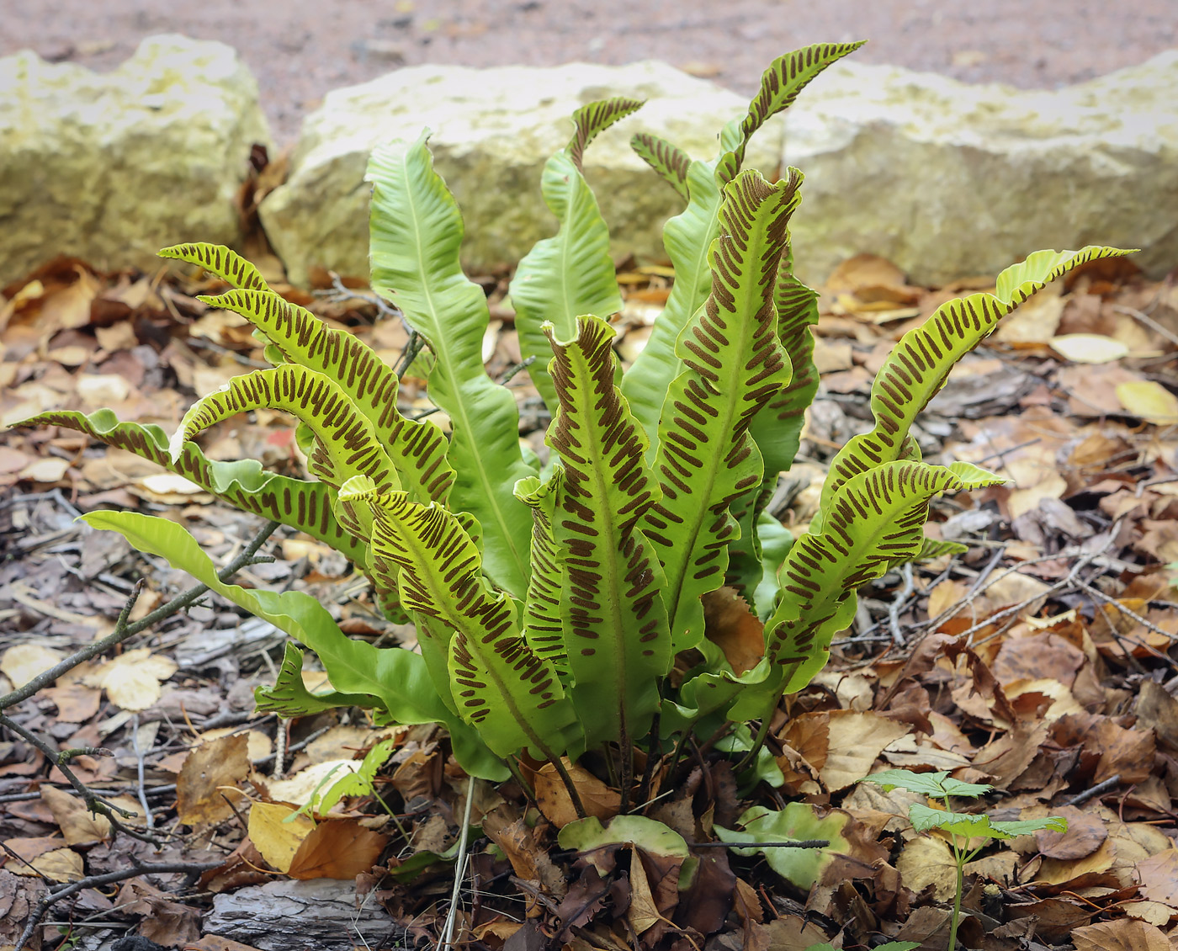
> What's the spatial distance between the fern petiole @ (760, 733) and the fallen dry leaf @ (333, 850)? Give it in cm. Roughly is fine.
The fallen dry leaf @ (333, 850) lies at a distance from the fern petiole @ (760, 733) of about 24cm.
> closer one? the pale rock @ (496, 156) / the fern petiole @ (760, 733)
In this photo, of the pale rock @ (496, 156) and the fern petiole @ (760, 733), the one closer to the camera is the fern petiole.
> how far between the pale rock @ (496, 156) and the point at (180, 677)
Give it in cm. Roughly is fine.
In the real scene, the pale rock @ (496, 156) and the point at (180, 677) are separated by 65cm, point to point.
> Which one is more distant from the lens: the point at (180, 677) or the fallen dry leaf @ (333, 850)?
Looking at the point at (180, 677) and the fallen dry leaf @ (333, 850), the one further back is the point at (180, 677).
> What's the distance to the point at (305, 257) from the camera position? Give it in cm. Roughly is fine.
Along the camera's viewing axis, the point at (305, 257) is 146cm out.
> Which is the more distant of the point at (27, 339) and the point at (1038, 524)?
Of the point at (27, 339) and the point at (1038, 524), the one farther from the camera is the point at (27, 339).
> Measure how far the point at (1038, 524) and the point at (305, 257) are from each other. Give it in cm. Roughly is fine.
The real-world distance between the point at (1038, 524) and the point at (305, 257) is approximately 79cm.
